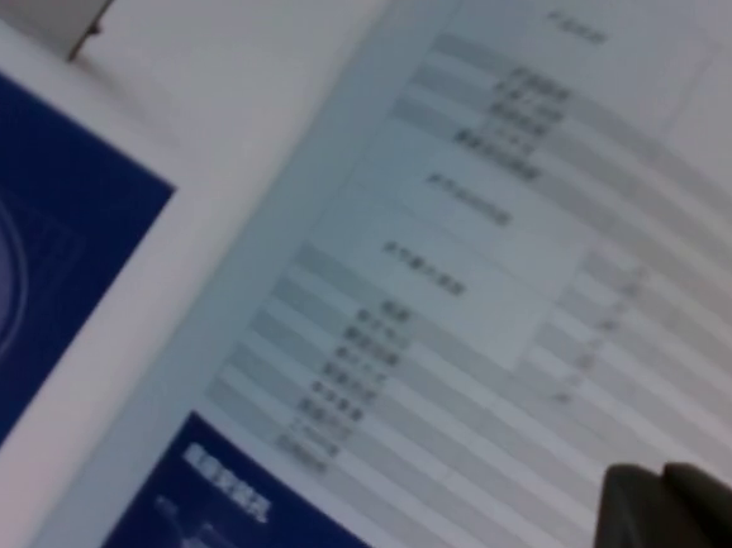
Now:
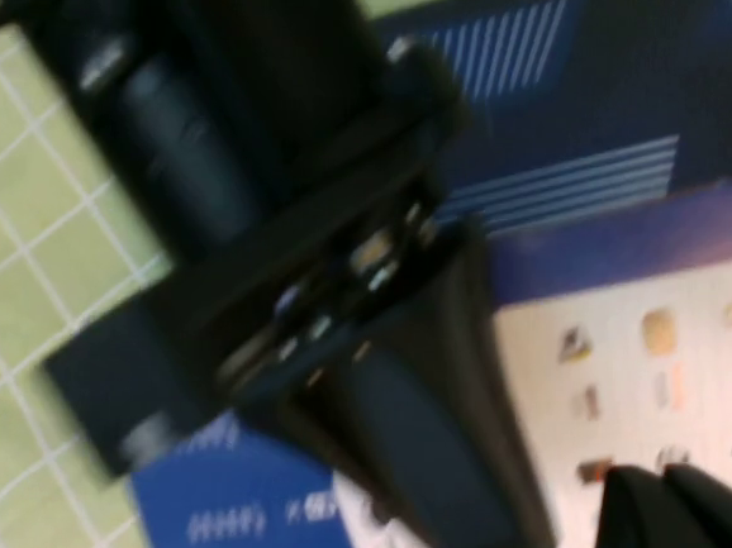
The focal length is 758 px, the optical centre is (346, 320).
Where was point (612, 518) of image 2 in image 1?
on the gripper
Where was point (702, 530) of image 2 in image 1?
on the gripper
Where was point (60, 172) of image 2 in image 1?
out of view
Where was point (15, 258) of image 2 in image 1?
out of view
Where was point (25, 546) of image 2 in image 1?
out of view
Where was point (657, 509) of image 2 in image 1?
on the gripper
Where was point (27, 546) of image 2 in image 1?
out of view
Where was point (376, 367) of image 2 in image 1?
out of view
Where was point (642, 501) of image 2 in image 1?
on the gripper
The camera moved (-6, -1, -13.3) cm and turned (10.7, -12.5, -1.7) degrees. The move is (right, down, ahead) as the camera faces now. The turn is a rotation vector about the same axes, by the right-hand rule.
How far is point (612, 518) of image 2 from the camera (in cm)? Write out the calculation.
Same point in image 1: it moves with the camera, so can't triangulate
Depth by eye ~ 10.4 cm
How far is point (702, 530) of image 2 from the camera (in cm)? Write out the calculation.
Same point in image 1: it moves with the camera, so can't triangulate
Depth by eye ~ 9.0 cm
